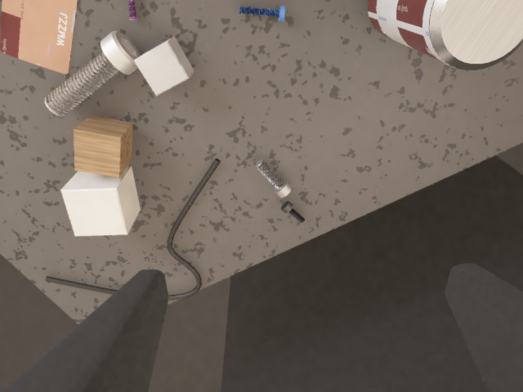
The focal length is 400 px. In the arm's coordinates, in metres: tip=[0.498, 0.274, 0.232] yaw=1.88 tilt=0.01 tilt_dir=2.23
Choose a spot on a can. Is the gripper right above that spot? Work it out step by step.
Can: pixel (453, 28)
Going straight down, the gripper lands at: (272, 74)
Error right in the picture ~ 0.084 m
Error up in the picture ~ 0.048 m
Picture right, in the arm's axes = (cos(yaw), sin(yaw)) = (cos(1.88), sin(1.88)) = (-0.304, 0.953)
Picture up, in the arm's axes = (-sin(yaw), cos(yaw)) = (-0.953, -0.304)
Move = error right * picture right + error up * picture up = 0.084 * (-0.304, 0.953) + 0.048 * (-0.953, -0.304) = (-0.071, 0.065) m
Target = tip + move = (0.498, 0.274) + (-0.071, 0.065) = (0.427, 0.339) m
Length of the move = sqrt((-0.071)**2 + 0.065**2) = 0.096 m
Lined up (within 0.02 m)? 0.096 >= 0.02, so no
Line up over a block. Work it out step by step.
Block: pixel (164, 66)
Going straight down, the gripper lands at: (272, 74)
Error right in the picture ~ -0.082 m
Error up in the picture ~ 0.015 m
Picture right, in the arm's axes = (cos(yaw), sin(yaw)) = (cos(1.88), sin(1.88)) = (-0.304, 0.953)
Picture up, in the arm's axes = (-sin(yaw), cos(yaw)) = (-0.953, -0.304)
Move = error right * picture right + error up * picture up = -0.082 * (-0.304, 0.953) + 0.015 * (-0.953, -0.304) = (0.011, -0.083) m
Target = tip + move = (0.498, 0.274) + (0.011, -0.083) = (0.509, 0.191) m
Length of the move = sqrt(0.011**2 + (-0.083)**2) = 0.084 m
Lined up before moving (within 0.02 m)? 0.084 >= 0.02, so no
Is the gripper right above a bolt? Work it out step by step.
Bolt: pixel (265, 11)
Going straight down, the gripper lands at: (272, 74)
Error right in the picture ~ -0.005 m
Error up in the picture ~ 0.049 m
Picture right, in the arm's axes = (cos(yaw), sin(yaw)) = (cos(1.88), sin(1.88)) = (-0.304, 0.953)
Picture up, in the arm's axes = (-sin(yaw), cos(yaw)) = (-0.953, -0.304)
Move = error right * picture right + error up * picture up = -0.005 * (-0.304, 0.953) + 0.049 * (-0.953, -0.304) = (-0.045, -0.020) m
Target = tip + move = (0.498, 0.274) + (-0.045, -0.020) = (0.453, 0.254) m
Length of the move = sqrt((-0.045)**2 + (-0.020)**2) = 0.049 m
Lined up (within 0.02 m)? 0.049 >= 0.02, so no
